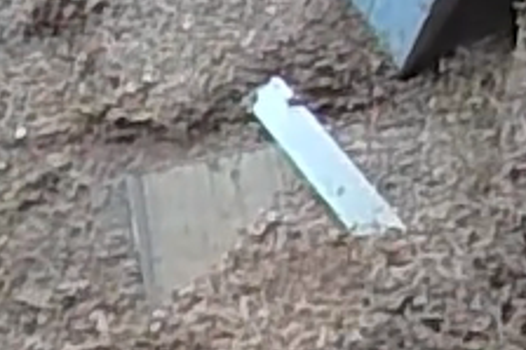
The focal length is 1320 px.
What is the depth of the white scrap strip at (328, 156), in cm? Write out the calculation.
Opposite edges: (259, 87), (384, 233)
Physical span ≈ 18.9 cm
Apparent span = √((384 − 259)² + (233 − 87)²) = 192 px
Depth = focal length × physical span ÷ apparent span = 1320 × 18.9 ÷ 192 = 129.9 cm
